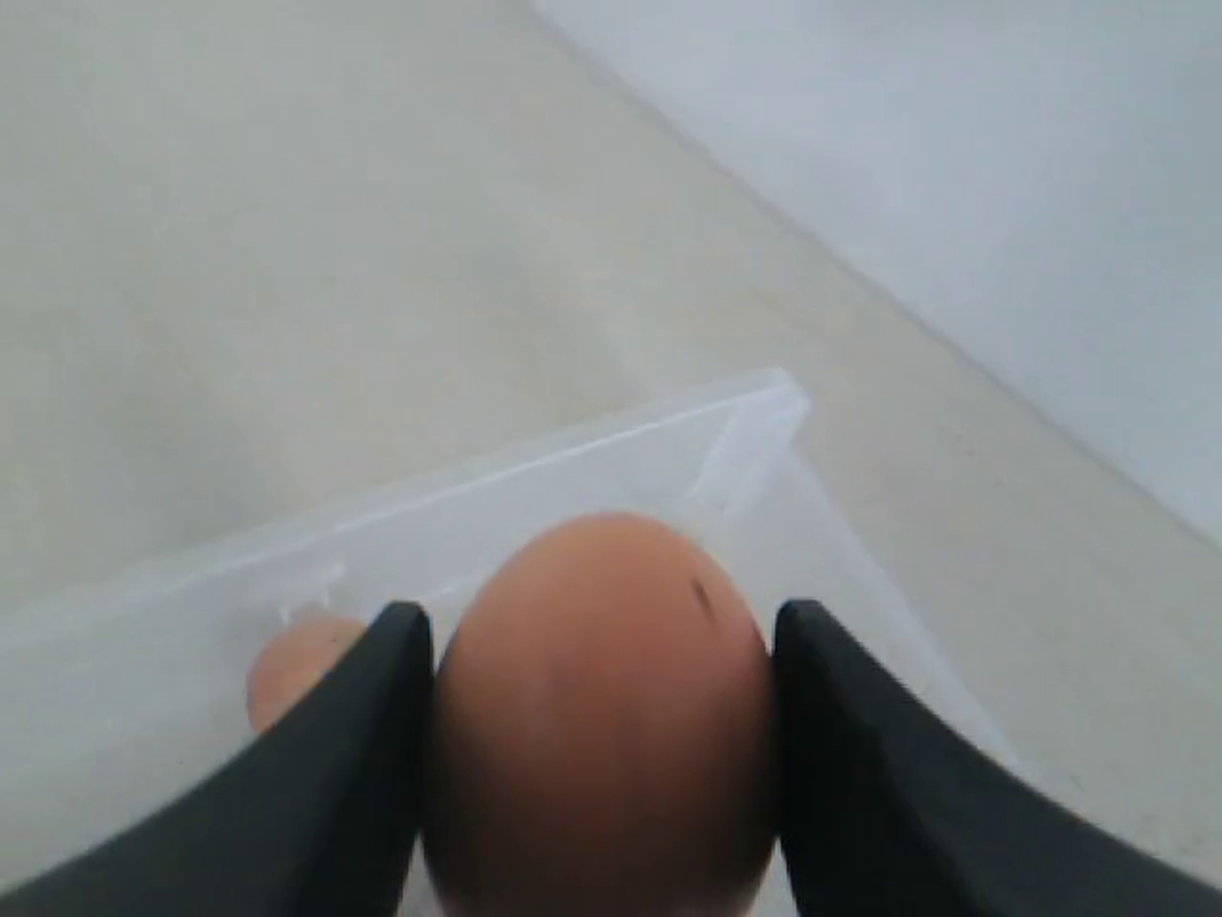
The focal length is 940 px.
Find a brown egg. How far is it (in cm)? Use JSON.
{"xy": [604, 746], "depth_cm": 9.1}
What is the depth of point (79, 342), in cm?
37.1
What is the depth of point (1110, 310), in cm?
42.1
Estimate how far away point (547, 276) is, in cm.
45.1
